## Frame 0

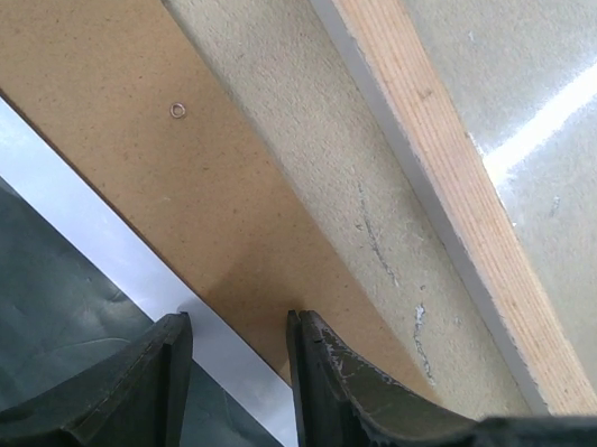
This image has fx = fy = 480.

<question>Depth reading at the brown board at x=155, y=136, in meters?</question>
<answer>Roughly 0.135 metres from the viewpoint.</answer>
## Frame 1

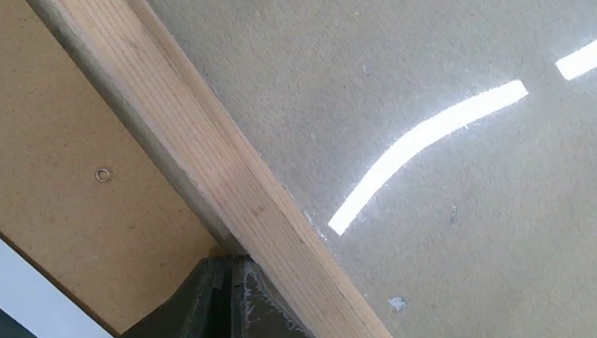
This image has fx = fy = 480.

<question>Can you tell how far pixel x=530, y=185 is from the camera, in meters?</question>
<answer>It's about 0.176 metres away.</answer>
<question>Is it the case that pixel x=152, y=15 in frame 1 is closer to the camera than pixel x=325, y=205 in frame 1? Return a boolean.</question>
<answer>true</answer>
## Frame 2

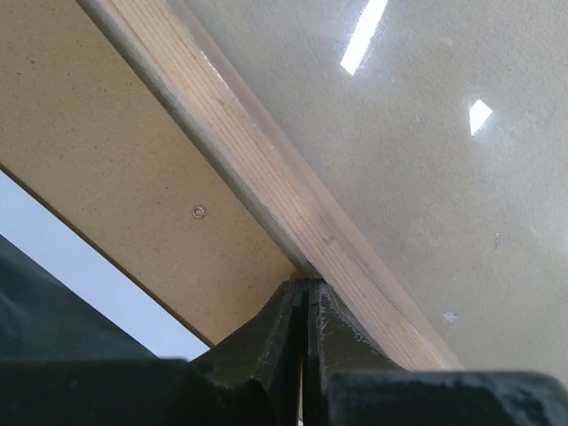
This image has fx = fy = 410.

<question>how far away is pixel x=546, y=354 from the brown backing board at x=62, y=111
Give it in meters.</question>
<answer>Around 0.209 metres.</answer>
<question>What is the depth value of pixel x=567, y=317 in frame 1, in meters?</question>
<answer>Its depth is about 0.189 metres.</answer>
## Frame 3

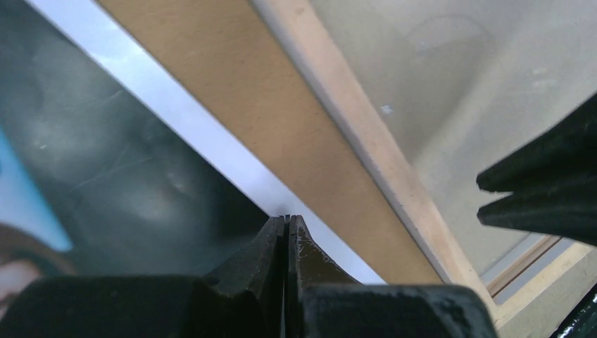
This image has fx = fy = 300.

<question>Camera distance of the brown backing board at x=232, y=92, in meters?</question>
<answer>Approximately 0.139 metres.</answer>
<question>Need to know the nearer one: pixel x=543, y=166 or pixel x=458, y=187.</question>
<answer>Pretty sure it's pixel x=543, y=166.</answer>
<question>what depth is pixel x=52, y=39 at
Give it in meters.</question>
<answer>It's roughly 0.118 metres from the lens.</answer>
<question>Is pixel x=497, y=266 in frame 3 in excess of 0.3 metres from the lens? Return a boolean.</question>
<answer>false</answer>
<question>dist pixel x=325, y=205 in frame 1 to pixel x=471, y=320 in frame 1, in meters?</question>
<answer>I get 0.073 metres.</answer>
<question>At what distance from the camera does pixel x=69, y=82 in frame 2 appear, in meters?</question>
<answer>Depth: 0.136 metres.</answer>
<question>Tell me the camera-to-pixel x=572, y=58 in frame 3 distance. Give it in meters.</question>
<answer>Around 0.181 metres.</answer>
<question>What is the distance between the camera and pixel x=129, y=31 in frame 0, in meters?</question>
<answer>Around 0.128 metres.</answer>
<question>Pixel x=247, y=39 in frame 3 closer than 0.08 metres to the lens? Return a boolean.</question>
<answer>false</answer>
